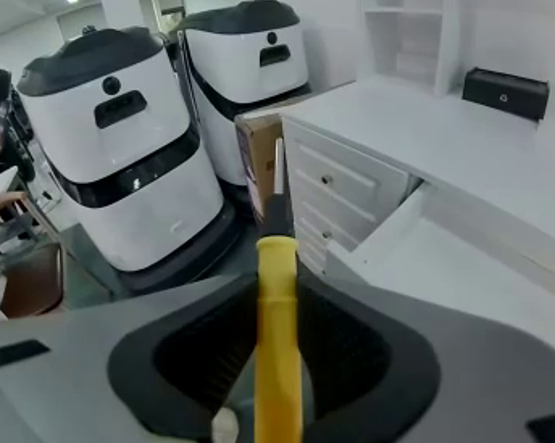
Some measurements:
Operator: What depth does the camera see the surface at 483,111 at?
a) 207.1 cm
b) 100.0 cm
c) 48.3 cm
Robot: c) 48.3 cm
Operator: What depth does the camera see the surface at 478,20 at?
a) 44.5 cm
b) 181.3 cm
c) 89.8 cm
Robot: a) 44.5 cm
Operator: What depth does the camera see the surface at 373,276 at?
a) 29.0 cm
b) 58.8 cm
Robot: a) 29.0 cm
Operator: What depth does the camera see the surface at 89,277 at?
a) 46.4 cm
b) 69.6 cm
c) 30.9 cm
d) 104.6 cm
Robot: d) 104.6 cm
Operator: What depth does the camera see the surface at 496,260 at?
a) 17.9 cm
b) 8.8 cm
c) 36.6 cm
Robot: c) 36.6 cm
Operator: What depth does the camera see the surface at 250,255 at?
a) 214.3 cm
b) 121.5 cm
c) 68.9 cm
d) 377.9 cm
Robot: b) 121.5 cm
